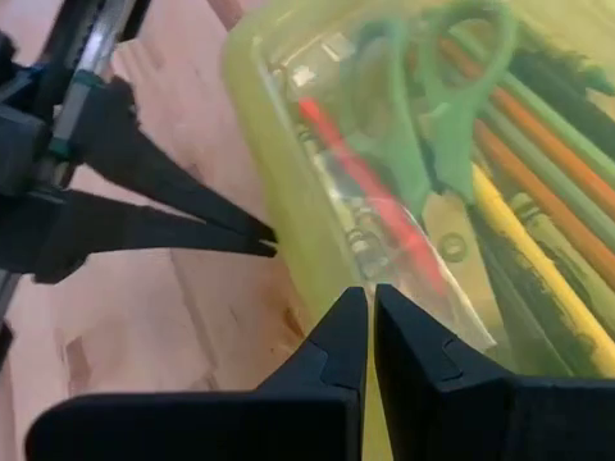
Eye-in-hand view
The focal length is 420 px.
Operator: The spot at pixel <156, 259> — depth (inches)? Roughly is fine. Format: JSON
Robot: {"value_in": 9}
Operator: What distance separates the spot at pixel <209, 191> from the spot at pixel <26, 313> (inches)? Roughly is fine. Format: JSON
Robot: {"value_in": 8}
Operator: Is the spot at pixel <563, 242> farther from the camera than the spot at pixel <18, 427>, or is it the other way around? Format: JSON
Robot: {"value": "spot at pixel <18, 427>"}
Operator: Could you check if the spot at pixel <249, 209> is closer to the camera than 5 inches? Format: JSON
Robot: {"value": false}
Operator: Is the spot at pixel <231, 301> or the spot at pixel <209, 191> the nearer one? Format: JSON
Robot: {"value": "spot at pixel <209, 191>"}
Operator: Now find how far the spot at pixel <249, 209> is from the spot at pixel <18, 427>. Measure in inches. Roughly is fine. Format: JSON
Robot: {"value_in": 7}
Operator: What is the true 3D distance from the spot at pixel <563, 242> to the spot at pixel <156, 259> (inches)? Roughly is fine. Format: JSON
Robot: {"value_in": 8}
